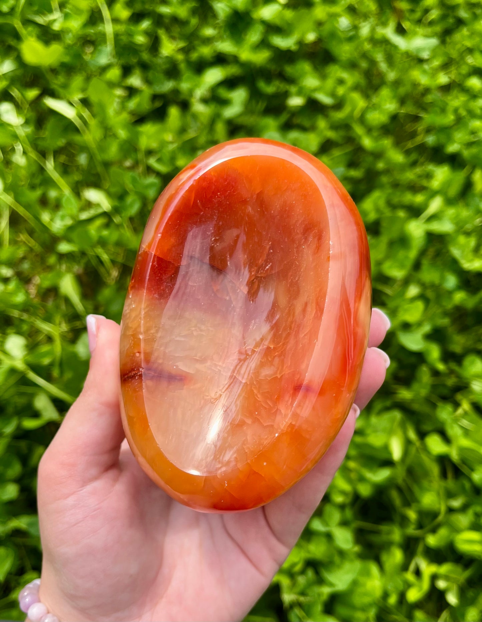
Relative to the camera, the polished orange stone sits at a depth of 22.7 centimetres.
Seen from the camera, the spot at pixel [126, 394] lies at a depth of 22.1 centimetres.
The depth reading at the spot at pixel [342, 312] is 21.5 centimetres.
